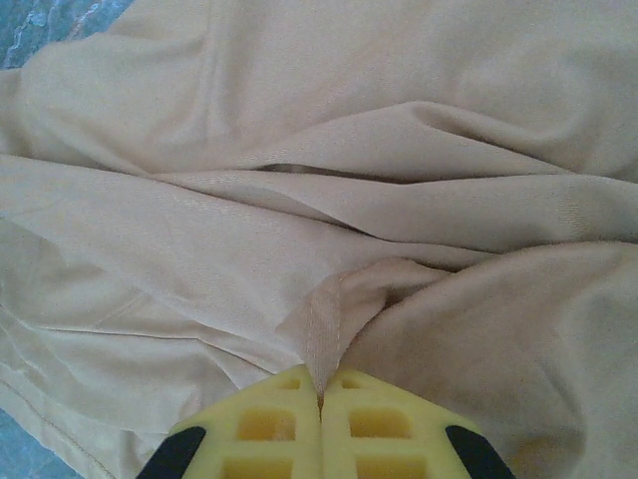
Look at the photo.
Operator: Say how far the point at (x=575, y=461) is from the t-shirt at (x=300, y=150). [cm]
Robot: 14
Operator: Check whether the point at (x=72, y=36) lies at a greater depth than the t-shirt at (x=300, y=150).
Robot: Yes
Operator: Is distance camera to the point at (x=525, y=207) smaller than 30cm?
Robot: Yes
Operator: Distance from the point at (x=170, y=131) to the point at (x=432, y=263), in cm?
Robot: 12
Operator: From this vantage point, how far off is the point at (x=432, y=263), in cm?
Robot: 14
Operator: Figure out whether the point at (x=170, y=131) or the point at (x=575, y=461) is nearer the camera.
Robot: point at (x=575, y=461)
